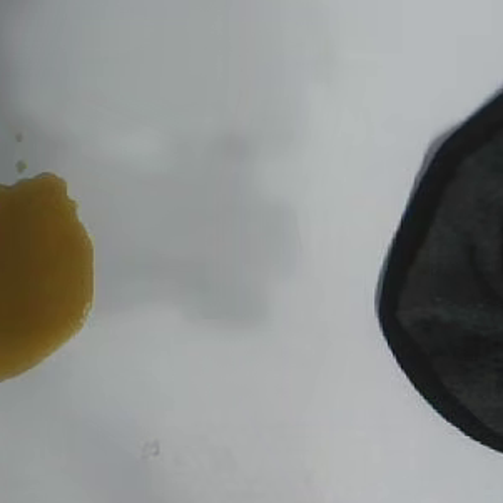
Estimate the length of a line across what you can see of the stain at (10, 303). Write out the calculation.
Physical size ≈ 6.5 cm
Endpoints: (10, 186), (10, 376)
Apparent size = 376 − 186 = 190 px
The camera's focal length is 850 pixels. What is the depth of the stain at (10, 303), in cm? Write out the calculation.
Depth = focal length × physical size ÷ apparent size = 850 × 6.5 ÷ 190 = 29.1 cm
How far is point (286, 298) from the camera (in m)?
0.277
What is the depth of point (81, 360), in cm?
29.3
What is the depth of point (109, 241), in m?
0.290
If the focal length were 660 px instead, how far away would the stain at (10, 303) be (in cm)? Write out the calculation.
Depth = focal length × physical size ÷ apparent size = 660 × 6.5 ÷ 190 = 22.6 cm
